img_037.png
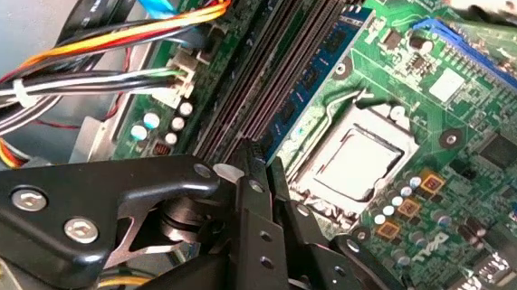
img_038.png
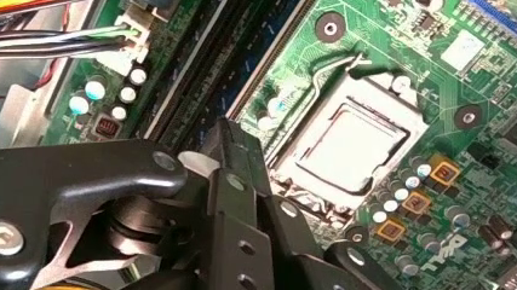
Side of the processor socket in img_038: right.
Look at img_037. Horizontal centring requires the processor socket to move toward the left.
